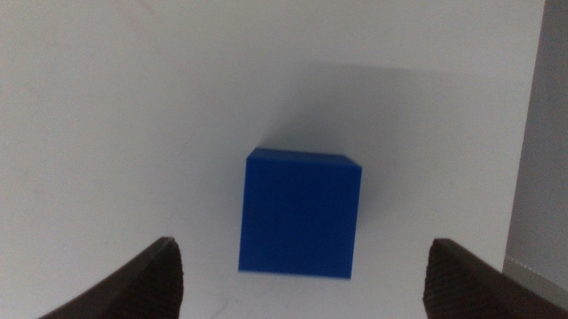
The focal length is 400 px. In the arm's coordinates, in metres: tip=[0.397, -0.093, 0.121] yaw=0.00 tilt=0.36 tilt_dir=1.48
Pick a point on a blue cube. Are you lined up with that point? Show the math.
Blue cube: at (301, 213)
Going straight down, the gripper lands at: (293, 239)
Offset right in the picture ≈ 0.003 m
Offset up in the picture ≈ 0.011 m
Picture right, in the arm's axes = (cos(yaw), sin(yaw)) = (cos(0.00), sin(0.00)) = (1.000, 0.000)
Picture up, in the arm's axes = (-sin(yaw), cos(yaw)) = (0.000, 1.000)
Move = offset right * picture right + offset up * picture up = 0.003 * (1.000, 0.000) + 0.011 * (0.000, 1.000) = (0.003, 0.011) m
New position = tip + move = (0.397, -0.093) + (0.003, 0.011) = (0.400, -0.082) m
Distance to move = sqrt(0.003^2 + 0.011^2) = 0.011 m
Lined up (within 0.02 m)? 0.011 < 0.02, so yes
